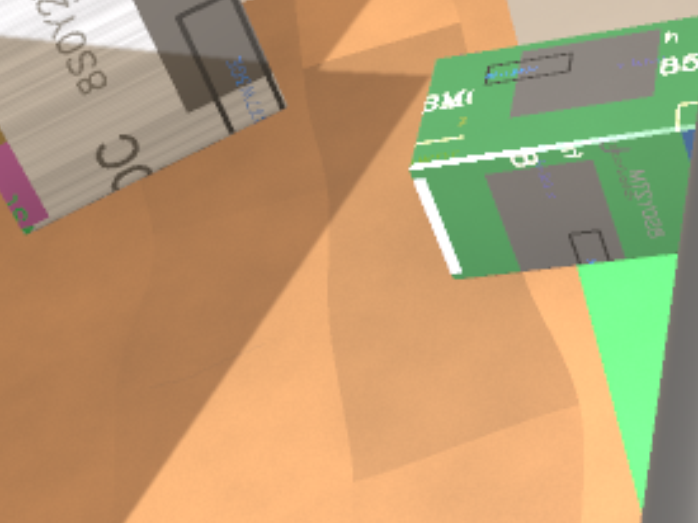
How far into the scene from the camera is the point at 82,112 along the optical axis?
0.529 m

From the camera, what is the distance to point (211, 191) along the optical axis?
1.744ft

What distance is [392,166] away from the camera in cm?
51.3

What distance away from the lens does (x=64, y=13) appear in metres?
0.511

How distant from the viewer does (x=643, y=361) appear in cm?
42.9

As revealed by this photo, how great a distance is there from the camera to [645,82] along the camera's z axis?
0.441 m
